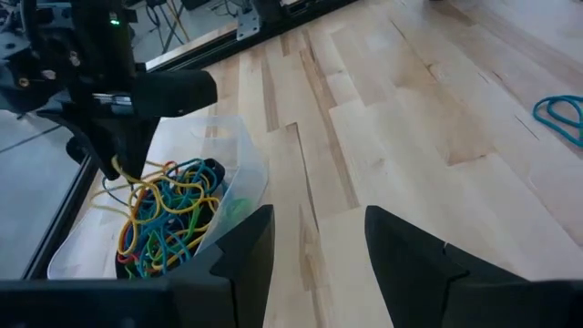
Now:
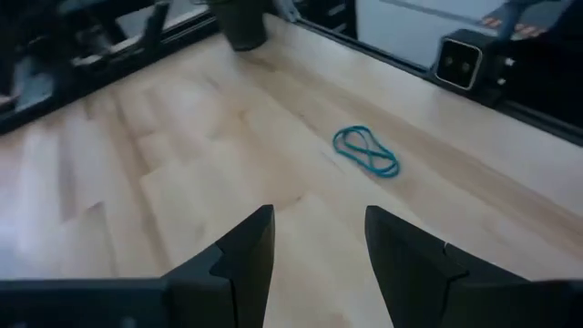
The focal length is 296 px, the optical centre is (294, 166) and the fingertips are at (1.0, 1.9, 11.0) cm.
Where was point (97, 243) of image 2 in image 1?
[294, 152]
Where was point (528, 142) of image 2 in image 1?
out of view
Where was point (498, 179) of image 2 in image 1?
out of view
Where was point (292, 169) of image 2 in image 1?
[478, 127]
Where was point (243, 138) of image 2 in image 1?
[430, 89]
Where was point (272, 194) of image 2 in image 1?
[453, 146]
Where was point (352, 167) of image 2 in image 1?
[552, 136]
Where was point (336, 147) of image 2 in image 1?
[536, 114]
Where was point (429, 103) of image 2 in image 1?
out of view
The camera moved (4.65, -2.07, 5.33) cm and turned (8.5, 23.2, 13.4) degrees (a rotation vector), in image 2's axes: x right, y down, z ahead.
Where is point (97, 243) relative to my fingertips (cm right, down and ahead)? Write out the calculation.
In image 1: (294, 152)
Lens distortion: small
Corrected for the turn = (294, 152) rotated by (-8.5, -23.2, -13.4) degrees = (170, 212)
Disparity in x = 170 − 97 = 73 px
Pixels from centre = 170 − 294 = -124 px
Depth = (focal length × move right − pixels from centre × move ahead) ÷ disparity = (296 × 4.65 − (-124) × 5.33) ÷ 73 = (1376.4 − (-660.92)) ÷ 73 = 2037.32 ÷ 73 = 27.9 cm
Right of the camera = (x − centre x) × depth ÷ focal length = (97 − 294) × 27.9 ÷ 296 = -18.6 cm
Down from the camera = (y − centre y) × depth ÷ focal length = (243 − 166) × 27.9 ÷ 296 = 7.3 cm
From the fingertips = (right, down, depth) − fingertips = (-18.6, 7.3, 27.9) − (1.0, 1.9, 11.0) = (-19.6, 5.4, 16.9) cm
If I closed now, would that point be between the fingertips? no
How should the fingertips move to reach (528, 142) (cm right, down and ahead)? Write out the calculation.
In image 1: out of view, so can't triangulate
Estimated depth ≈ 24.6 cm
Right of the camera ≈ 19.8 cm
Down from the camera ≈ -2.1 cm
From the fingertips = (right, down, depth) − fingertips = (19.8, -2.1, 24.6) − (1.0, 1.9, 11.0) = (18.8, -4.0, 13.6) cm
If I closed now, would that point be between the fingertips? no
